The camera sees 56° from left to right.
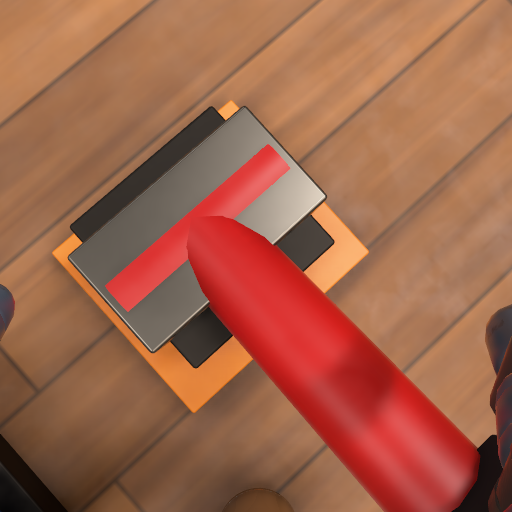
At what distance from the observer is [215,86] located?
39.1 centimetres

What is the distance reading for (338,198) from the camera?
38.8 cm

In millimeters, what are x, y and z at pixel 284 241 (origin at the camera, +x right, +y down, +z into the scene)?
(15, -8, 252)

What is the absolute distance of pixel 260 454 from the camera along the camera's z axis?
0.370m

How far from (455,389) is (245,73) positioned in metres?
0.306

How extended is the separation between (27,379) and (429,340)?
12.43 inches

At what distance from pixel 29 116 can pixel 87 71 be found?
5.9 centimetres

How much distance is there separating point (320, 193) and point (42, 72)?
28.4 cm

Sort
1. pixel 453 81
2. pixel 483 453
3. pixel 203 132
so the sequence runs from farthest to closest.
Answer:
1. pixel 453 81
2. pixel 203 132
3. pixel 483 453

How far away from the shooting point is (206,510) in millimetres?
365

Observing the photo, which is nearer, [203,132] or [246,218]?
[246,218]

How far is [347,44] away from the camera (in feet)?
1.309

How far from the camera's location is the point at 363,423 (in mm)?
180

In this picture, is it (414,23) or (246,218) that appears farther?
(414,23)

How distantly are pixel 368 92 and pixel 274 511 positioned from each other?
0.330m

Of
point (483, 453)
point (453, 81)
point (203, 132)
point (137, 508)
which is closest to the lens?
point (483, 453)

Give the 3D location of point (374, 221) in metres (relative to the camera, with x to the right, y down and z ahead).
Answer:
(0.096, -0.028, 0.388)

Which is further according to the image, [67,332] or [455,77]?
[455,77]

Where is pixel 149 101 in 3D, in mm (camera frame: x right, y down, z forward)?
(-86, -125, 387)

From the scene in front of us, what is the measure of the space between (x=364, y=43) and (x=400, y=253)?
0.178m

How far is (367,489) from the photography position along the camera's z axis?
0.614ft

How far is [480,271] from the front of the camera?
1.276ft

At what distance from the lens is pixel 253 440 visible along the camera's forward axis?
0.370m
